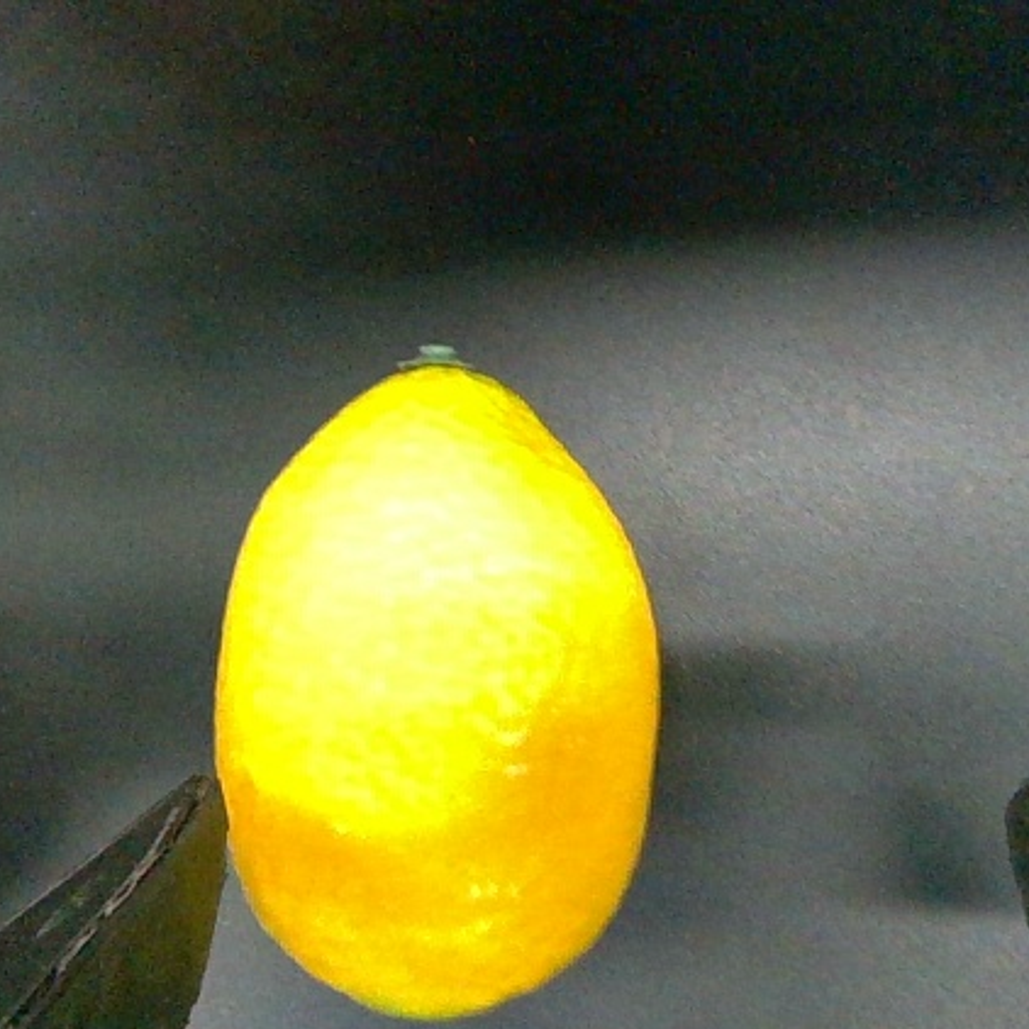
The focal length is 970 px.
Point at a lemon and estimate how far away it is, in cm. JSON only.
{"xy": [437, 657], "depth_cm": 10.1}
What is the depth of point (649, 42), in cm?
14.8
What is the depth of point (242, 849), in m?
0.111
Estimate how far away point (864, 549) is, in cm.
14.3
